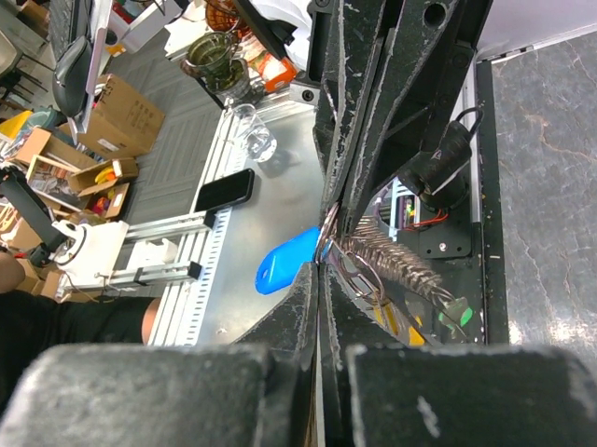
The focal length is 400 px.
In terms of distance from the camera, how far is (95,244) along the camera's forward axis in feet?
2.924

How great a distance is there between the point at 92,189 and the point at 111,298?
6.414 ft

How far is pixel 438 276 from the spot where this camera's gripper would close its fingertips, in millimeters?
408

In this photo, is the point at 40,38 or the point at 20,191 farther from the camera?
the point at 40,38

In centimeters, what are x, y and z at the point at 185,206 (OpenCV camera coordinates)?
(-62.8, -9.6, 228.7)

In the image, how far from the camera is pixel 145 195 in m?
2.599

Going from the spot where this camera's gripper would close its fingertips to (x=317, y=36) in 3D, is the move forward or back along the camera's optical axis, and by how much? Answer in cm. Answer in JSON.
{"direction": "forward", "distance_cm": 3.6}

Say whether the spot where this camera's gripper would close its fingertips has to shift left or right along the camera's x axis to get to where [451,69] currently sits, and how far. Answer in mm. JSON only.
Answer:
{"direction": "right", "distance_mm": 57}

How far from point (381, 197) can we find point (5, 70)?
5.008 meters

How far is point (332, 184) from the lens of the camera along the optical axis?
0.132 meters

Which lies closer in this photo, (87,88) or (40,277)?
(87,88)

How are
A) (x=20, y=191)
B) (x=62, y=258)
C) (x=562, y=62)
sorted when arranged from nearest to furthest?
(x=562, y=62), (x=20, y=191), (x=62, y=258)

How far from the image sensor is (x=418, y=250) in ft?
1.775

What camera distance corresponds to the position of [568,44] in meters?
0.566

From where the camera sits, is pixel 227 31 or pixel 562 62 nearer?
pixel 562 62

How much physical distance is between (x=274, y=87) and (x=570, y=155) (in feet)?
2.020

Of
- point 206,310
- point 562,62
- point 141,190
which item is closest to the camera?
point 562,62

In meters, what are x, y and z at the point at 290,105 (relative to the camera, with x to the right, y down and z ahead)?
(-0.016, -0.253, 0.865)

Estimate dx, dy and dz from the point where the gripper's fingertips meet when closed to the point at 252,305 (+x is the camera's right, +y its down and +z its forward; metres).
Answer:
(-0.082, 0.118, 0.518)

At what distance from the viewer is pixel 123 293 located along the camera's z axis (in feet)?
3.139

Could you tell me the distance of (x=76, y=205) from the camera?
2807 mm

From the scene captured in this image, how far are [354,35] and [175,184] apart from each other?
7.988ft

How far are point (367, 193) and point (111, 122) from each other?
289.2 centimetres

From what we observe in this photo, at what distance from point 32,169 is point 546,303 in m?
3.090

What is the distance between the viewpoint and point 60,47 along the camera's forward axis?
599 millimetres

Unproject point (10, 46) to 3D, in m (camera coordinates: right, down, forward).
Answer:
(-2.898, -1.796, 4.221)

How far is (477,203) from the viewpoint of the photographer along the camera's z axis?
1.748 ft
